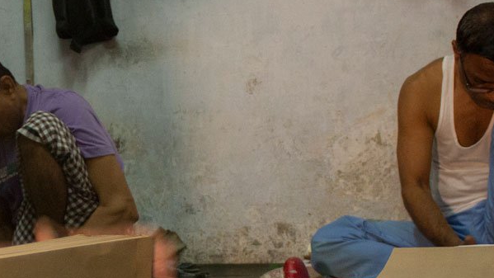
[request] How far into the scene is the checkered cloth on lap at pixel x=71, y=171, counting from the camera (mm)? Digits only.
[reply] 3101
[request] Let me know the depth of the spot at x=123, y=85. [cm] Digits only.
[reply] 421.7
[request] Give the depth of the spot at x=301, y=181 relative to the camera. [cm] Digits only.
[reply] 401.2
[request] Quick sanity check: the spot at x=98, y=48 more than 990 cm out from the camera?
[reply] No.
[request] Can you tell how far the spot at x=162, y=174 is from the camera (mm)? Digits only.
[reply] 4190
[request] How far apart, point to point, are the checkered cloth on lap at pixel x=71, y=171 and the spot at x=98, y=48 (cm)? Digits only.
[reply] 121.2
